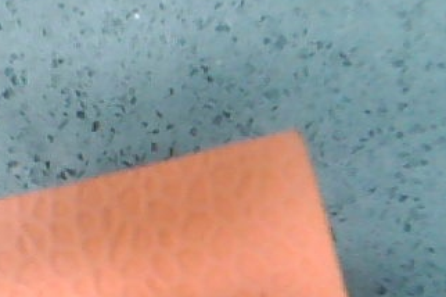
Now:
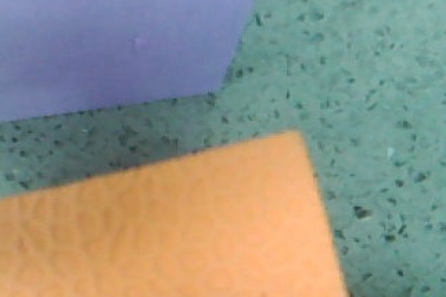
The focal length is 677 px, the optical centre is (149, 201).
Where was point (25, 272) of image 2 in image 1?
moved
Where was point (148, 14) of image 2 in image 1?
out of view
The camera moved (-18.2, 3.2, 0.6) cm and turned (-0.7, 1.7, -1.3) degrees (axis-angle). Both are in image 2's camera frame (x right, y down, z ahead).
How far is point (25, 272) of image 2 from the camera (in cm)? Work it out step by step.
Match in image 1: it moved, so can't triangulate
Depth by eye ≈ 8.9 cm
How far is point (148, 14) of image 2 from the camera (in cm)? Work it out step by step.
Match in image 1: out of view, so can't triangulate
Depth by eye ≈ 12.0 cm
